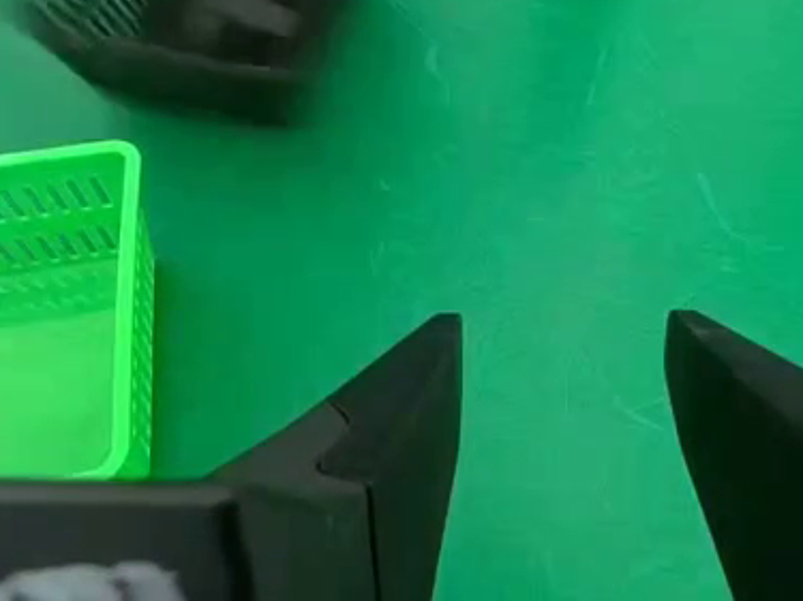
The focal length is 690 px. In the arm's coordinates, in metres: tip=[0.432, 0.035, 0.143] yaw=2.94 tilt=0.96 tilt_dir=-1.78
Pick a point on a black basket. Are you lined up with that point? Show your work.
Black basket: at (180, 3)
Where the gripper would land, going straight down: (518, 520)
Error right in the image ≈ -0.166 m
Error up in the image ≈ 0.236 m
Image right, in the arm's axes = (cos(yaw), sin(yaw)) = (cos(2.94), sin(2.94)) = (-0.980, 0.200)
Image up, in the arm's axes = (-sin(yaw), cos(yaw)) = (-0.200, -0.980)
Move = error right × image right + error up × image up = -0.166 × (-0.980, 0.200) + 0.236 × (-0.200, -0.980) = (0.115, -0.264) m
New position = tip + move = (0.432, 0.035) + (0.115, -0.264) = (0.547, -0.229) m
Length of the move = √(0.115² + (-0.264)²) = 0.288 m
Lined up (within 0.02 m)? 0.288 ≥ 0.02, so no
